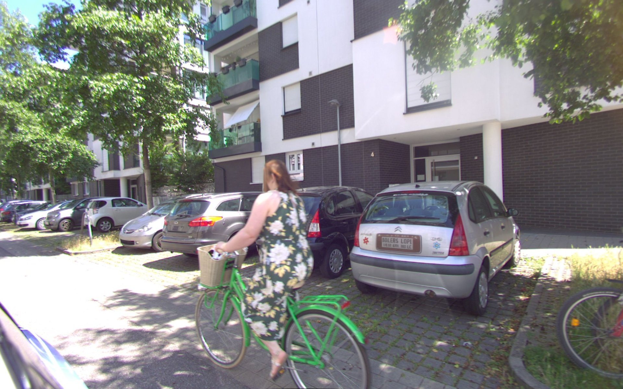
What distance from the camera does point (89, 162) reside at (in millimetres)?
19816

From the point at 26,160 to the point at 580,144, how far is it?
24.3m

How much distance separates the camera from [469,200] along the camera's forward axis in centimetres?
376

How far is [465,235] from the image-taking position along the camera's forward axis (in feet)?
11.6

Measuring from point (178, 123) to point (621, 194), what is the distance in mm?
12247

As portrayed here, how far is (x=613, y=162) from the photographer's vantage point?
805 cm

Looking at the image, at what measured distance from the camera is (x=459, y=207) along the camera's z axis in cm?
423

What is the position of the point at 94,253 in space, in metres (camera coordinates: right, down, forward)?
(-5.99, 1.63, 9.14)

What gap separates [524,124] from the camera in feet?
31.8

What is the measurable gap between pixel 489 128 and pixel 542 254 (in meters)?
4.32

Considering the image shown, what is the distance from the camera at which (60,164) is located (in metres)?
17.8

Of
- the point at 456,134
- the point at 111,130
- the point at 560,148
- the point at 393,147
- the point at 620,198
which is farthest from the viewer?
the point at 393,147

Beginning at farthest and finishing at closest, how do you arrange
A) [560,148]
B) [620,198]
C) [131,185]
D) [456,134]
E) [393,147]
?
[131,185] > [393,147] > [456,134] > [560,148] > [620,198]

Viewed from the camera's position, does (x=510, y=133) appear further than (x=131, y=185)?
No

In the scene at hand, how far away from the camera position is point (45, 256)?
9304mm

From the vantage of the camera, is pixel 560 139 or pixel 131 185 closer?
pixel 560 139

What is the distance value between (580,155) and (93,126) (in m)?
13.5

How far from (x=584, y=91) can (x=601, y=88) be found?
0.24 m

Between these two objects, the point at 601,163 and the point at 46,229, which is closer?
the point at 601,163

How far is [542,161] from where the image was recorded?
937cm

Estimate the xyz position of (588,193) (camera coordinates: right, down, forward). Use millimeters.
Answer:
(7369, -7, 8482)

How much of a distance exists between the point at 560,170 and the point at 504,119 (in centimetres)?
211

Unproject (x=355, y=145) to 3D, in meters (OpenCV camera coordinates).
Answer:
(1.80, -1.73, 12.01)
